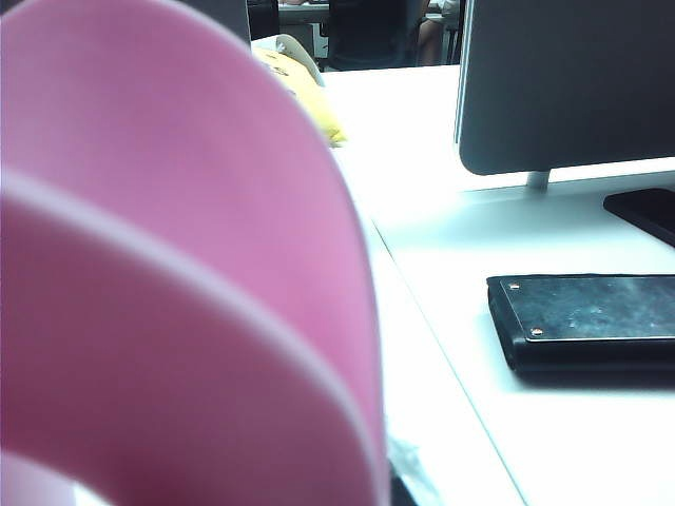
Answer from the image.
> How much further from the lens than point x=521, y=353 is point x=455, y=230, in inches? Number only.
6.8
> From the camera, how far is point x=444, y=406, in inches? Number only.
10.6
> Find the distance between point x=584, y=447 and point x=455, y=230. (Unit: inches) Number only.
9.5
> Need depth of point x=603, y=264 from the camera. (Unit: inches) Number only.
15.6
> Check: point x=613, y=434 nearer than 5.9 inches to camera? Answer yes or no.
no
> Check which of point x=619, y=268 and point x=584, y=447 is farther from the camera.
point x=619, y=268
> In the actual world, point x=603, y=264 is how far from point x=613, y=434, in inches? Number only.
7.2
